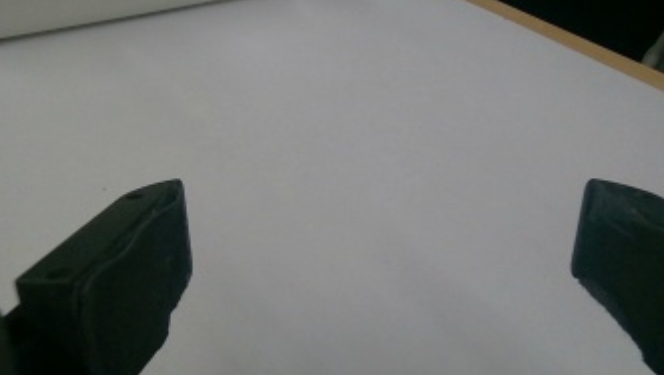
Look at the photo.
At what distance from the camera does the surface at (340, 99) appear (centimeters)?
27.8
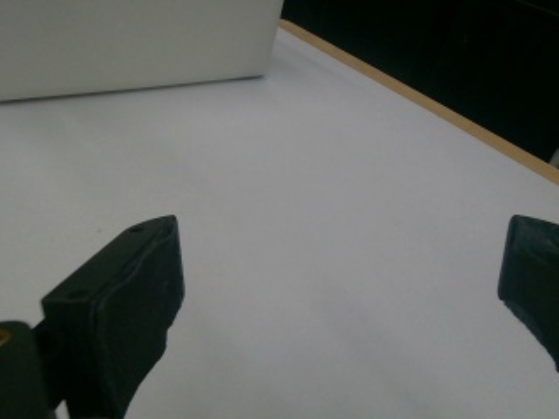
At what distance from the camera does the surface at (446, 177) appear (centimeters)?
33.8
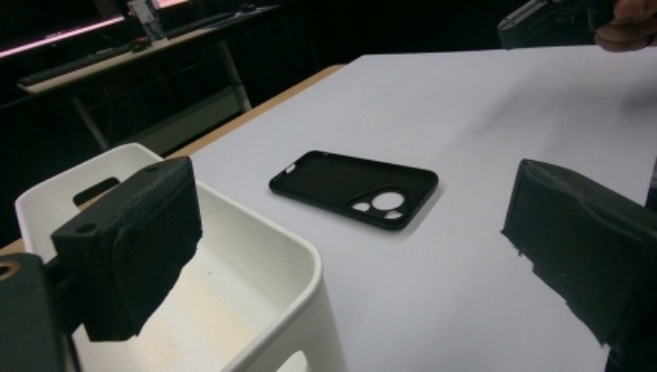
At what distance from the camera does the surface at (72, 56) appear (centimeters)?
144.7
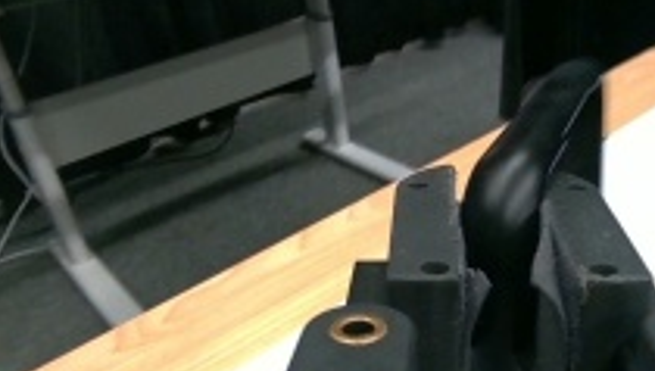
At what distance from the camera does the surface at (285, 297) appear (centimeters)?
38.2
